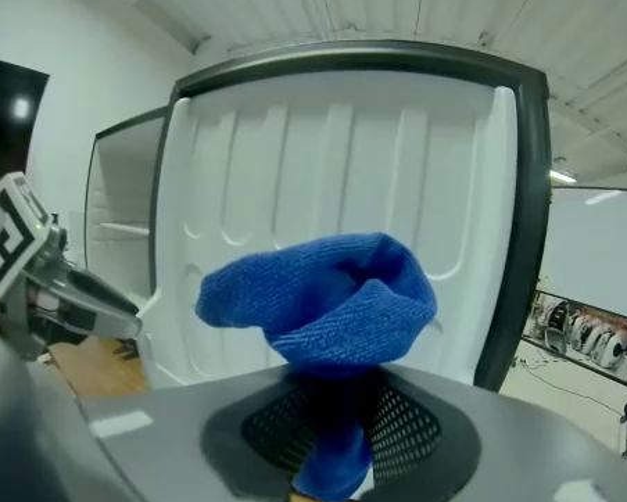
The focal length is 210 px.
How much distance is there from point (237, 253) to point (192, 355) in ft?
0.560

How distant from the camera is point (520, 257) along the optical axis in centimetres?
10.6

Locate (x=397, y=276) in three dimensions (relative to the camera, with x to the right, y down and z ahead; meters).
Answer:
(0.036, 0.011, 0.086)

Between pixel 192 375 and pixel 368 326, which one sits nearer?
pixel 368 326

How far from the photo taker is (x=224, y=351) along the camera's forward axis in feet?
0.755

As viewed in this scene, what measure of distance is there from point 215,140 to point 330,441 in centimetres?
27.4

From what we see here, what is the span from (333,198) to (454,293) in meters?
0.124

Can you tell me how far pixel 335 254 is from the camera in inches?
3.13

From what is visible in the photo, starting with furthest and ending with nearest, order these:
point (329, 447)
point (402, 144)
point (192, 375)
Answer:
point (192, 375), point (402, 144), point (329, 447)

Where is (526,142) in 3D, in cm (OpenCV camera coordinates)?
(15.2, -8.4, 9.7)

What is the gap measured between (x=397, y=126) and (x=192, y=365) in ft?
1.195

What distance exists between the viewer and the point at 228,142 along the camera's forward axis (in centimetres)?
20.1

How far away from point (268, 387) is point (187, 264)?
0.688 feet

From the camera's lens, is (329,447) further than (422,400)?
Yes

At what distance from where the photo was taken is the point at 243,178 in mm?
198

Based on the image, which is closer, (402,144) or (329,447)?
(329,447)

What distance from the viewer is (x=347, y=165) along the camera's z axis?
16.2 centimetres

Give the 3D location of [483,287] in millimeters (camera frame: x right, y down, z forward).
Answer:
(121, 26, 120)

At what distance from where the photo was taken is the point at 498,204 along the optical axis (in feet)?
0.362

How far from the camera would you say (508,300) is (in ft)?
0.368

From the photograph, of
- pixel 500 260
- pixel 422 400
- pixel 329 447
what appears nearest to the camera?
pixel 422 400

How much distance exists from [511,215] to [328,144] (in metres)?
0.152

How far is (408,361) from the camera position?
0.516 feet
